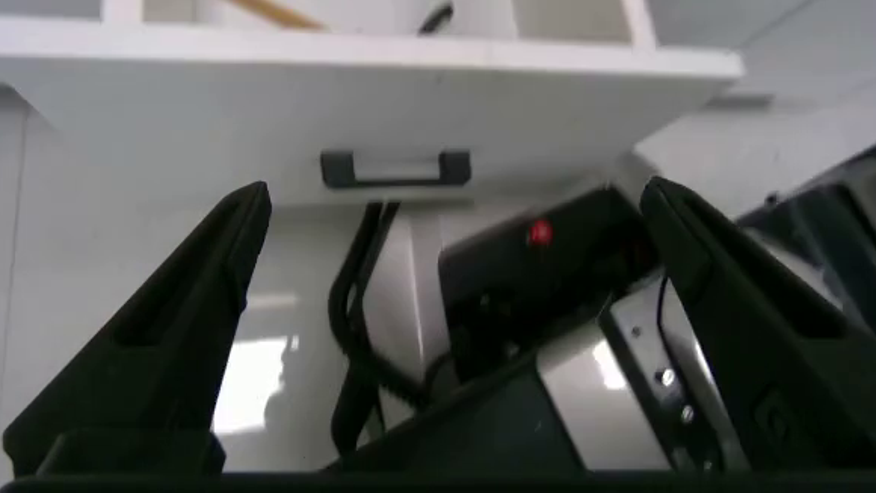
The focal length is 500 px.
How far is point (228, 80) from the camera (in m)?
0.22
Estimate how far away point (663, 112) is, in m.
0.33
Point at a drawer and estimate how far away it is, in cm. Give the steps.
Position in the image: (206, 99)
Opposite edges: (5, 76), (739, 76)
Apparent size = 739 − 5 = 734 px
Real size ≈ 36.9 cm
Distance = focal length × real size ÷ apparent size = 500 × 36.9 ÷ 734 = 25.1 cm
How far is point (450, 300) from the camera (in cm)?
54.3
